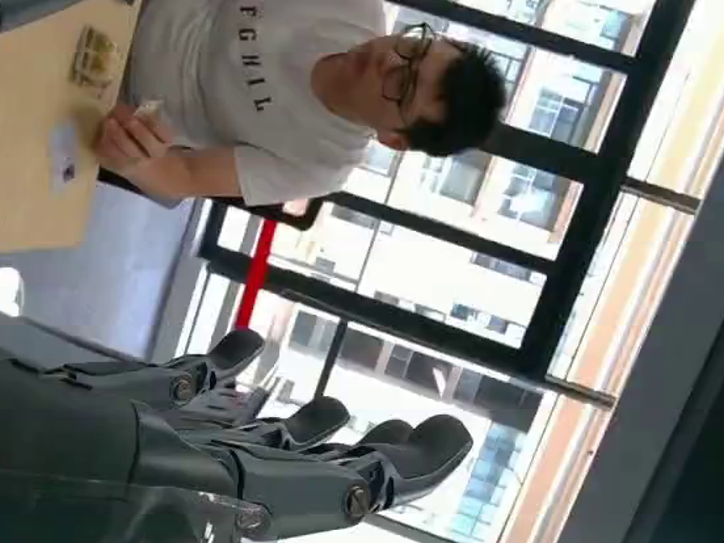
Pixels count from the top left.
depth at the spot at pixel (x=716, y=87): 3.67 meters
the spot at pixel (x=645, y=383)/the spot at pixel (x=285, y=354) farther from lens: the spot at pixel (x=285, y=354)
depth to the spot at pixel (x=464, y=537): 4.07 meters
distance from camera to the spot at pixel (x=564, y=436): 3.99 meters
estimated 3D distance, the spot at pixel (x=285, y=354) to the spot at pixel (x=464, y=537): 1.84 meters
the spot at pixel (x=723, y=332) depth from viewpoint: 3.22 meters
